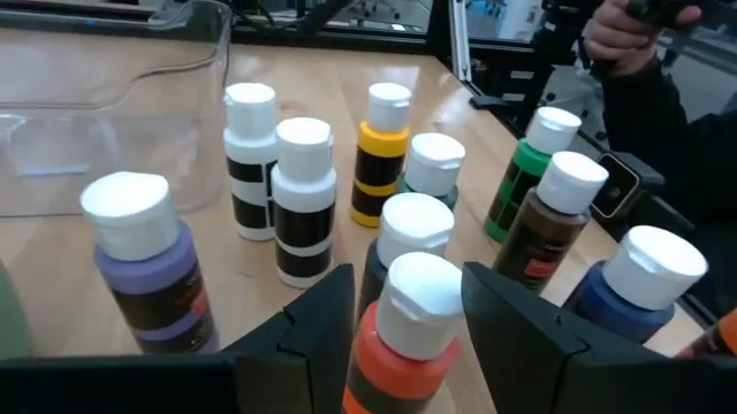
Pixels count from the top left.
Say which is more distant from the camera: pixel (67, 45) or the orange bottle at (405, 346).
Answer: Pixel (67, 45).
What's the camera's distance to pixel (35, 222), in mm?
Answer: Approx. 243 millimetres.
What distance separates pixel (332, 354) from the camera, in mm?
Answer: Approx. 75 millimetres.
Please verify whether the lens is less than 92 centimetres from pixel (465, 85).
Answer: Yes.
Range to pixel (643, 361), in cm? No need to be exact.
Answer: Approx. 4 centimetres.
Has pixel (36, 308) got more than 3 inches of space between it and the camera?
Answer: Yes.
